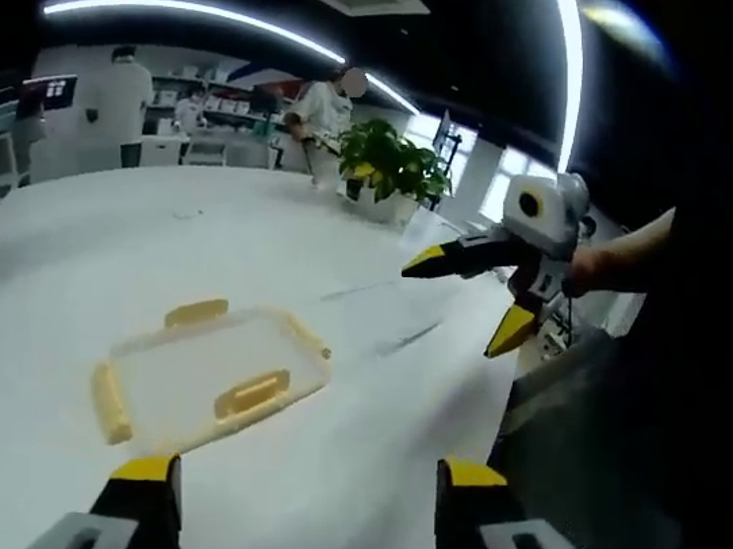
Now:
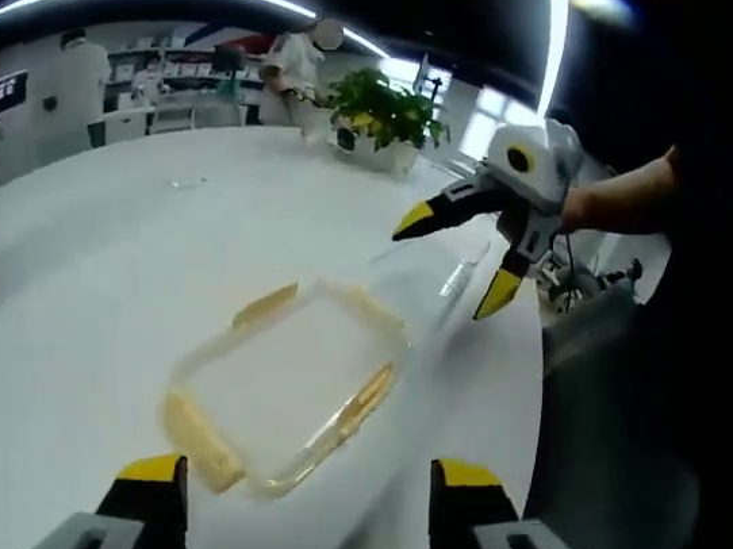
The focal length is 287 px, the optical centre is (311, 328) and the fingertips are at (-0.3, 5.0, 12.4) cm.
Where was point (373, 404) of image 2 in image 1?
[269, 409]
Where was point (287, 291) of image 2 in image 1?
[216, 304]
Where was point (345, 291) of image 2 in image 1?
[280, 316]
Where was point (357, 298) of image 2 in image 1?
[288, 323]
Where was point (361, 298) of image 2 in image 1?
[292, 323]
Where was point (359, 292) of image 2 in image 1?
[290, 318]
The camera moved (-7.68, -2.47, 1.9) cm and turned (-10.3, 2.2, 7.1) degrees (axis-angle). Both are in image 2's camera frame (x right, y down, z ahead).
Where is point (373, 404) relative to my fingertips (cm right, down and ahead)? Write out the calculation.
Match in image 1: (269, 409)
Lens distortion: small
With the camera's turn undone = (269, 409) rotated by (10.3, -2.2, -7.1) degrees = (266, 361)
Parallax in x = 266 - 373 = -107 px
Pixels from centre = 266 - 311 = -45 px
Depth = (focal length * move right - pixels from centre * move ahead) / parallax = (287 * (-7.68) - (-45) * 1.9) / (-107) = (-2204.16 - (-85.5)) / (-107) = -2118.66 / (-107) = 19.8 cm
Right of the camera ≈ 4.5 cm
Down from the camera ≈ 5.5 cm
From the fingertips = (right, down, depth) - fingertips = (4.5, 5.5, 19.8) - (-0.3, 5.0, 12.4) = (4.8, 0.5, 7.4) cm
Between the fingers? no
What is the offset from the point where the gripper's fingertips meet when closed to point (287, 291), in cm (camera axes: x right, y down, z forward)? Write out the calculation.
Match in image 1: (216, 304)
Lens distortion: small
With the camera's turn undone = (216, 304) rotated by (10.3, -2.2, -7.1) degrees = (195, 263)
Parallax in x = 195 - 287 = -92 px
Pixels from centre = 195 - 311 = -116 px
Depth = (focal length * move right - pixels from centre * move ahead) / parallax = (287 * (-7.68) - (-116) * 1.9) / (-92) = (-2204.16 - (-220.4)) / (-92) = -1983.76 / (-92) = 21.6 cm
Right of the camera = (x - centre x) * depth / focal length = (287 - 311) * 21.6 / 287 = -1.8 cm
Down from the camera = (y - centre y) * depth / focal length = (291 - 328) * 21.6 / 287 = -2.8 cm
From the fingertips = (right, down, depth) - fingertips = (-1.8, -2.8, 21.6) - (-0.3, 5.0, 12.4) = (-1.5, -7.8, 9.2) cm
Between the fingers? no
